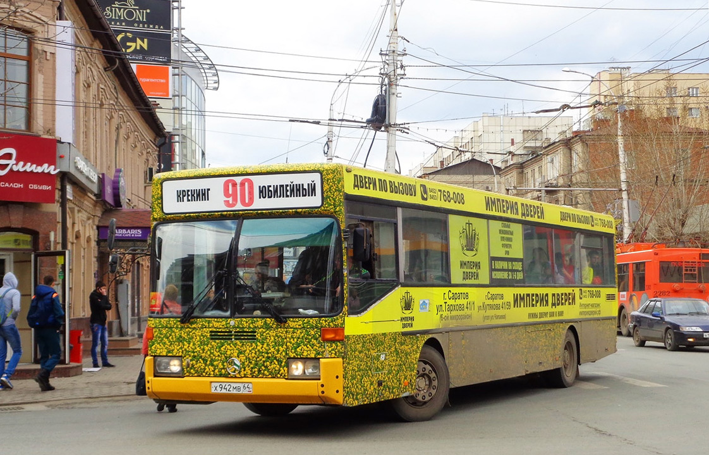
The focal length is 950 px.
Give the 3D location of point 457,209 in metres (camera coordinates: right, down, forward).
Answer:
(1.37, -0.24, 12.62)

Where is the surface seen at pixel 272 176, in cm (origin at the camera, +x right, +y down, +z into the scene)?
(-89, -55, 1028)

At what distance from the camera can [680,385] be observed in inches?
626

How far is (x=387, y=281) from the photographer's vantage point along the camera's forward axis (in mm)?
10750

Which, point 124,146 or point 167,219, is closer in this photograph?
point 167,219

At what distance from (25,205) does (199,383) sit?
12.2 meters

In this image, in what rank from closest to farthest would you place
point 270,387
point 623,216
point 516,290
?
1. point 270,387
2. point 516,290
3. point 623,216

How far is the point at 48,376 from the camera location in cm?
1602

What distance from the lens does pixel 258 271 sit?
10023mm

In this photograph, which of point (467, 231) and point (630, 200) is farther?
point (630, 200)

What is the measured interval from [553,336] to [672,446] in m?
5.87

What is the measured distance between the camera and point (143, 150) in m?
42.2

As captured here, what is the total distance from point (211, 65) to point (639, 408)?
53.9 ft

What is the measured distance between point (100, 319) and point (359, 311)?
12.2 m

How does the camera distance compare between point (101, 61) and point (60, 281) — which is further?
point (101, 61)

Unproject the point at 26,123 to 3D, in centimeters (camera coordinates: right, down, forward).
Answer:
(-722, -228, 2089)

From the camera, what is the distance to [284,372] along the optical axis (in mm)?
9812

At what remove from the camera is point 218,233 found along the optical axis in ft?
33.9

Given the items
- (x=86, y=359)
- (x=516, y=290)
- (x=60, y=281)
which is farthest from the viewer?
(x=86, y=359)

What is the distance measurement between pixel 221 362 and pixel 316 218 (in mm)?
1830

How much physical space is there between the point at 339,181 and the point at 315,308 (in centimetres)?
137

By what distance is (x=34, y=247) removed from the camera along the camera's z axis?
21.1m

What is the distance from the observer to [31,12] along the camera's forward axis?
2045 cm
